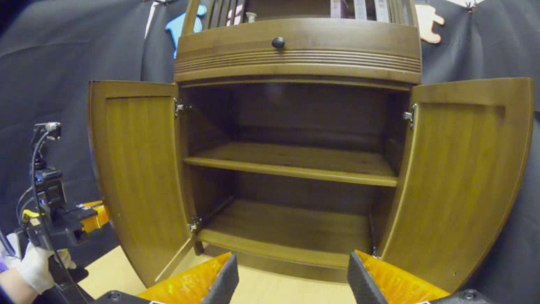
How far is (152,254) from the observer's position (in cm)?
30.9

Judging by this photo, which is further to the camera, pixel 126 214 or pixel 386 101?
pixel 386 101

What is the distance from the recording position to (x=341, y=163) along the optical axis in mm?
398

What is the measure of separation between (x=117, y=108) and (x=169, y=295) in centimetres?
26.9

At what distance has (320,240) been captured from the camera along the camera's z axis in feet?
1.457

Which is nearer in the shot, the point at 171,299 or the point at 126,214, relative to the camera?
the point at 171,299

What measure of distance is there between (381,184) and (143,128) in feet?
1.230

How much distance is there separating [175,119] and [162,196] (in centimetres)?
15.2

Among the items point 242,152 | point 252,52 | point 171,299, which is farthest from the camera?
point 242,152

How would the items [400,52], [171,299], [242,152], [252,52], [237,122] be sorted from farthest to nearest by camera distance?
[237,122] → [242,152] → [252,52] → [400,52] → [171,299]

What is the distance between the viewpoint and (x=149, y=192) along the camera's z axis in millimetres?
320

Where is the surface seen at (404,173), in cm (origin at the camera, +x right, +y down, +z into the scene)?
(19.3, 3.3, 28.0)

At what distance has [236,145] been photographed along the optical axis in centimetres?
52.9

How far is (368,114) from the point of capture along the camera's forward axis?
0.518 meters

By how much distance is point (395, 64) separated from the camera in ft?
0.834

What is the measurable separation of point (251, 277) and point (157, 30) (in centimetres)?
95.7

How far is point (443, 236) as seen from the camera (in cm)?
16.2

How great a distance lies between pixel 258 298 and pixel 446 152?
41.1 centimetres

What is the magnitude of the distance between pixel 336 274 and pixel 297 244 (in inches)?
4.65

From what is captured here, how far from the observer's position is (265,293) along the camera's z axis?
35.2 centimetres

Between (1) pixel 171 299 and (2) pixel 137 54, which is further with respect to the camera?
(2) pixel 137 54

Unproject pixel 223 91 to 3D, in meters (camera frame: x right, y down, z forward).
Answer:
(-0.118, -0.175, 0.540)

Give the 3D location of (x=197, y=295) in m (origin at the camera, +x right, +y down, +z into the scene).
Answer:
(-0.038, 0.077, 0.082)
